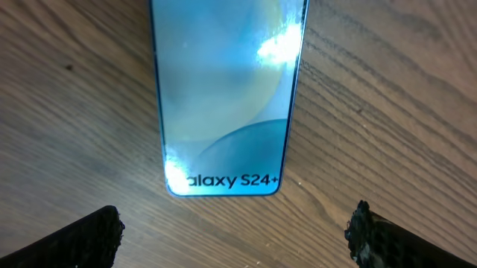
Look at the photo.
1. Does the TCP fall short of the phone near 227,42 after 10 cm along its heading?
no
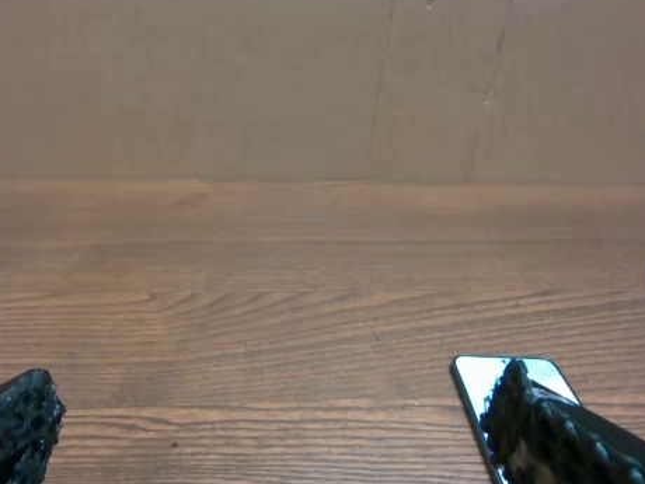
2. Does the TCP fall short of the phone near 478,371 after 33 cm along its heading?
no
